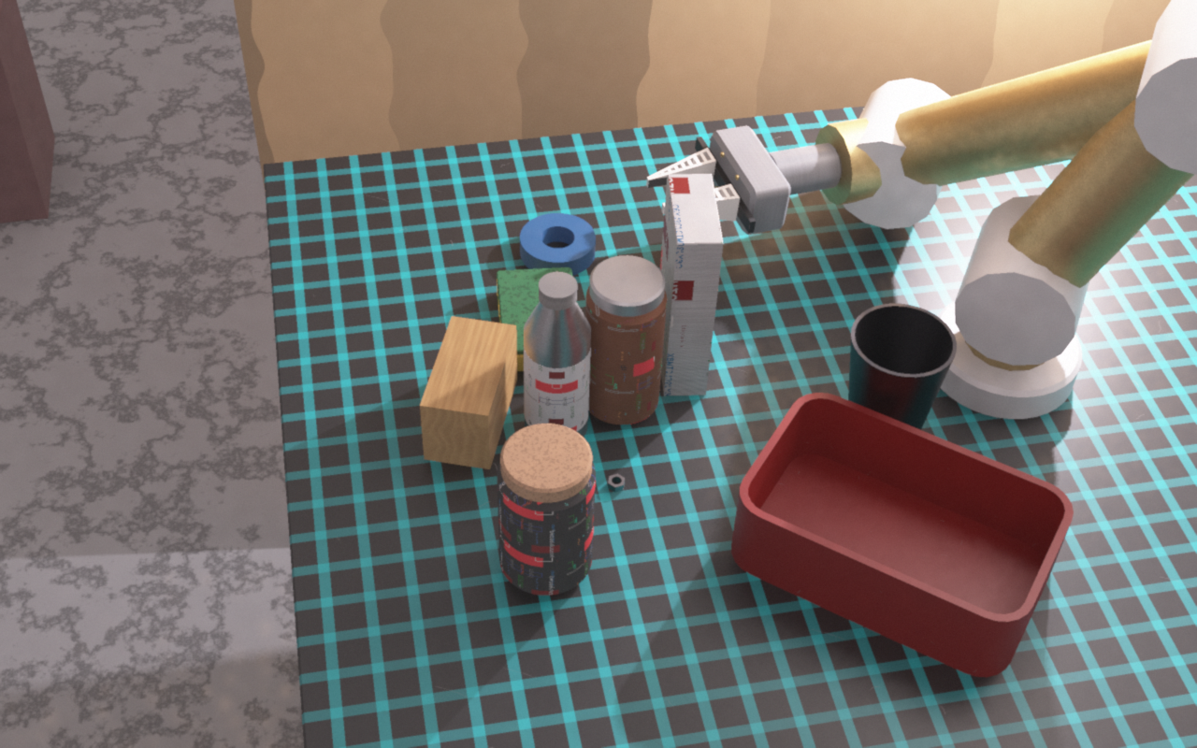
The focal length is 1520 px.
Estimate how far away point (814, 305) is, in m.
1.403
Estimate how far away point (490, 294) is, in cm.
140.1
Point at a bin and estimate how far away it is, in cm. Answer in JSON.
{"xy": [902, 526], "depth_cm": 121.9}
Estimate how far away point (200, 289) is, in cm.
254.8
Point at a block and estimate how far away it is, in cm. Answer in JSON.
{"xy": [469, 393], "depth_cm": 122.2}
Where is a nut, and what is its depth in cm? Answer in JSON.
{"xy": [616, 486], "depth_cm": 123.5}
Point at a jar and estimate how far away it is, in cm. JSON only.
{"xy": [626, 338], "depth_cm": 121.1}
